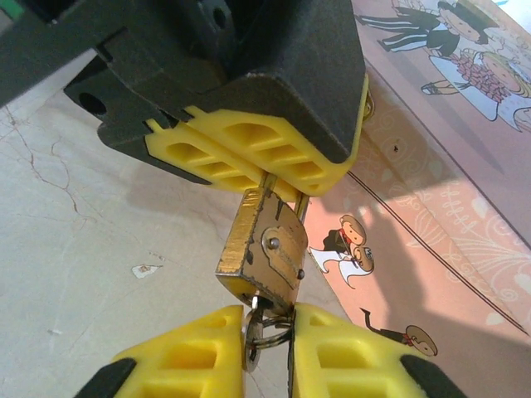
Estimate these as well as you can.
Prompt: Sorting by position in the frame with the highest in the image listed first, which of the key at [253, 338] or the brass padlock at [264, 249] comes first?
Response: The brass padlock

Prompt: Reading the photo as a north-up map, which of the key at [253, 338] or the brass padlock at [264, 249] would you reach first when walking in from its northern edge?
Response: The brass padlock

